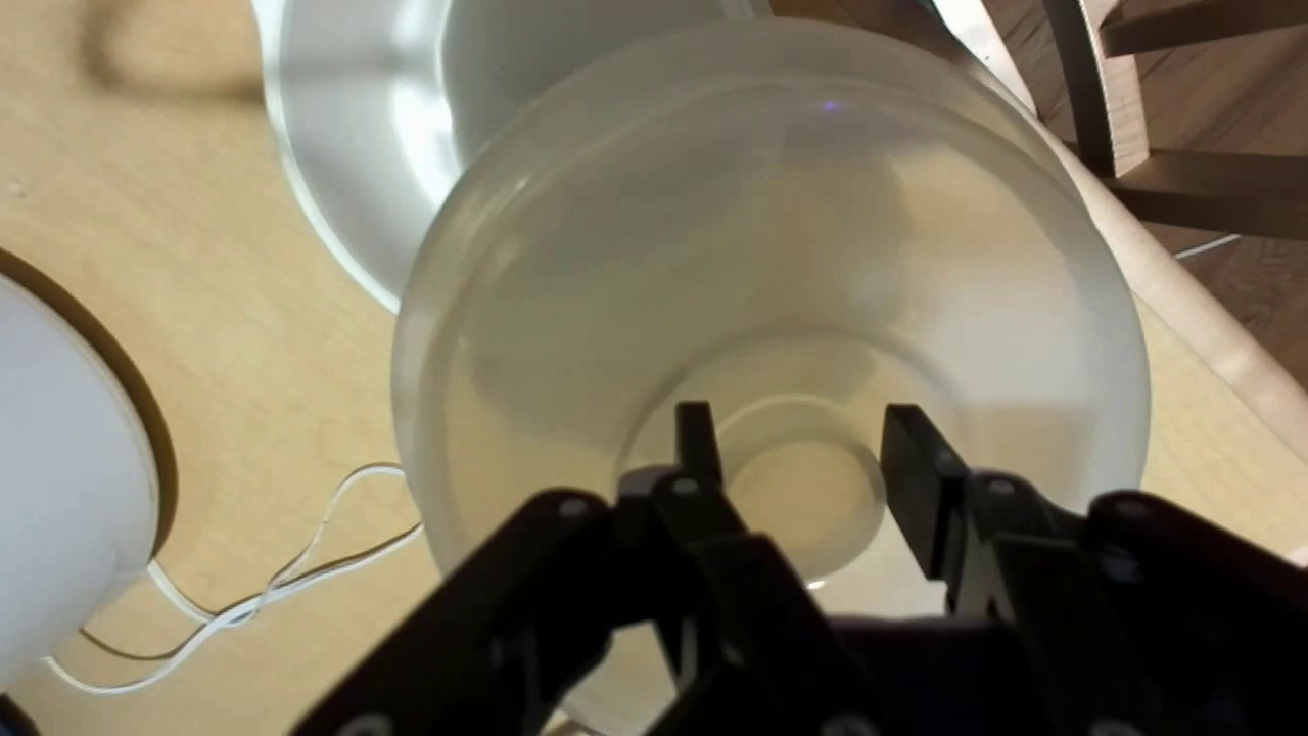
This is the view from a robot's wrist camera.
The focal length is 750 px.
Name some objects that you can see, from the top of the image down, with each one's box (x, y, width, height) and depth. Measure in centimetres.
wooden chair: [934, 0, 374, 240], 42.6 cm
white cylindrical container: [0, 276, 158, 414], 39.6 cm

